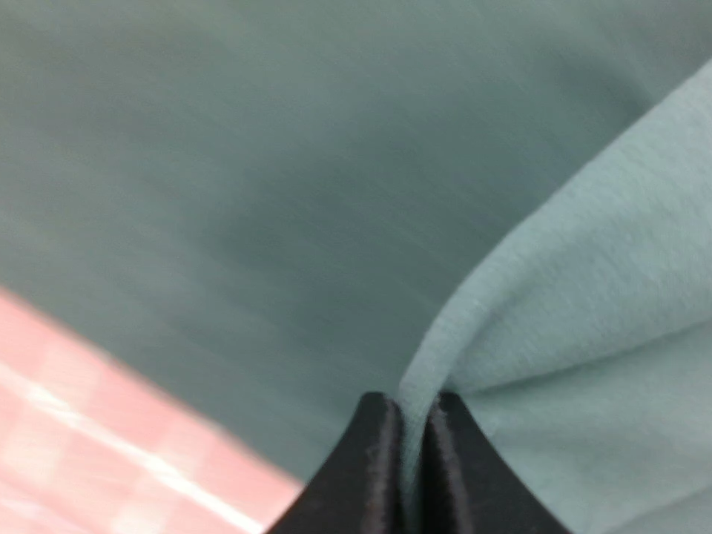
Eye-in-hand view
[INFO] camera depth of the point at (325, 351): 19.6 centimeters
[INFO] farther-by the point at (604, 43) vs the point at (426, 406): 4.2 centimeters
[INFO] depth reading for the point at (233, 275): 19.1 centimeters
